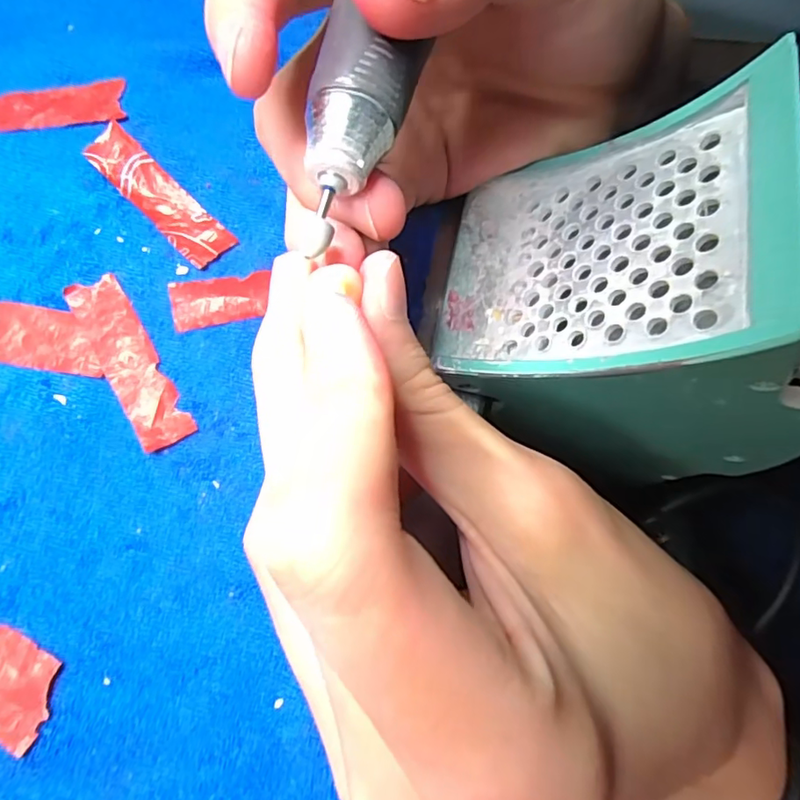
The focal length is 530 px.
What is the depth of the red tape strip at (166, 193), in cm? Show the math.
Opposite edges: (97, 137), (219, 257)
True size ≈ 5.7 cm
Apparent size = √((219 − 97)² + (257 − 137)²) = 171 px
Distance = focal length × true size / apparent size = 530 × 5.7 / 171 = 17.7 cm
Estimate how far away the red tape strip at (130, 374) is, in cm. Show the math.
Opposite edges: (87, 286), (172, 446)
True size ≈ 5.4 cm
Apparent size = √((172 − 87)² + (446 − 286)²) = 181 px
Distance = focal length × true size / apparent size = 530 × 5.4 / 181 = 15.8 cm
